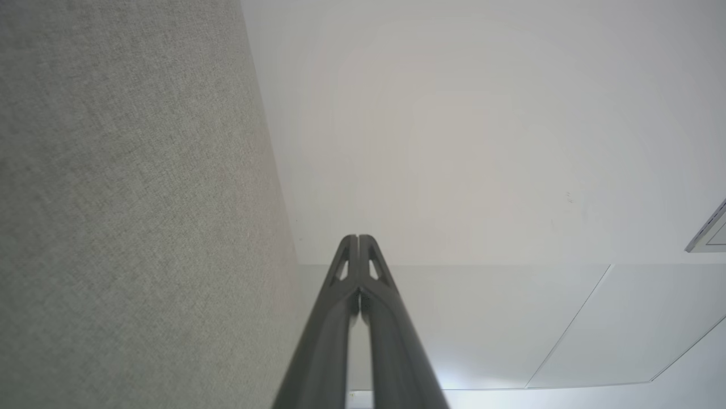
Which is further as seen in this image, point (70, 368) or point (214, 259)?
point (214, 259)

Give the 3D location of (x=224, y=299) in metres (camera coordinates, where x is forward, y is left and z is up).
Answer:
(0.241, 0.122, -0.092)

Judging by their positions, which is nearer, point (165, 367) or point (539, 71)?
point (165, 367)

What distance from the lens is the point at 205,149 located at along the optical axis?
21.5 cm

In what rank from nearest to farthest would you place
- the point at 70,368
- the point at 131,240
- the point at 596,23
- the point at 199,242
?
1. the point at 70,368
2. the point at 131,240
3. the point at 199,242
4. the point at 596,23

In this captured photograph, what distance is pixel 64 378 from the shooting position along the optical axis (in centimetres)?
11.4

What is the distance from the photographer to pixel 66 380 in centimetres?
11.4

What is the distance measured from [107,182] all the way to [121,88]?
0.051 m

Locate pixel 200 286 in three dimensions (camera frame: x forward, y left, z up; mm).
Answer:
(206, 123, -70)

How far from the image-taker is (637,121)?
1.482 ft

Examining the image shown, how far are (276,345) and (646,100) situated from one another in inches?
27.06

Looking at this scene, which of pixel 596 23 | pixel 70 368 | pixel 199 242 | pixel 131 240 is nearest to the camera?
pixel 70 368

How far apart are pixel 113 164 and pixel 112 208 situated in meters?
0.022

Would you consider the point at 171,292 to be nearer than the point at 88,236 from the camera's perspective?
No

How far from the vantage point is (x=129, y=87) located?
14.7cm

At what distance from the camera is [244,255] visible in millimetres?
278

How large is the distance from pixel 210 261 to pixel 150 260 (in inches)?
2.40

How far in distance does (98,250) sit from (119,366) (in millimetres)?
67

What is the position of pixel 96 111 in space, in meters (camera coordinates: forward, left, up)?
(0.129, 0.130, 0.041)

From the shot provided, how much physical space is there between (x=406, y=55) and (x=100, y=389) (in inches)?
19.49

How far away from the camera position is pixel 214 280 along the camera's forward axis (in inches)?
8.86

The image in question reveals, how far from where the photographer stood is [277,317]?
37.5cm

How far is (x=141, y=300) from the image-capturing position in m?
0.155
